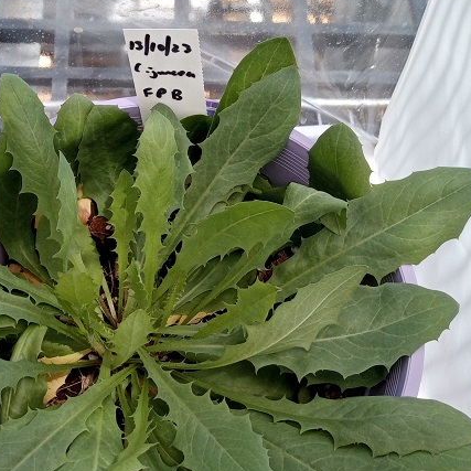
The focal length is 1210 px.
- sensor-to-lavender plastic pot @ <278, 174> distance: 493 mm
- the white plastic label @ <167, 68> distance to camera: 464 mm
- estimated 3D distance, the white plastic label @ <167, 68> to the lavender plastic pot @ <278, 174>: 67 mm
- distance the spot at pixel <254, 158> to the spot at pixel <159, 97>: 46 mm
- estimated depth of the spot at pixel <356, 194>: 460 mm
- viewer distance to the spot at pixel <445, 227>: 442 mm
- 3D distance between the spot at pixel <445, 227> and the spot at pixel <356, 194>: 36 mm
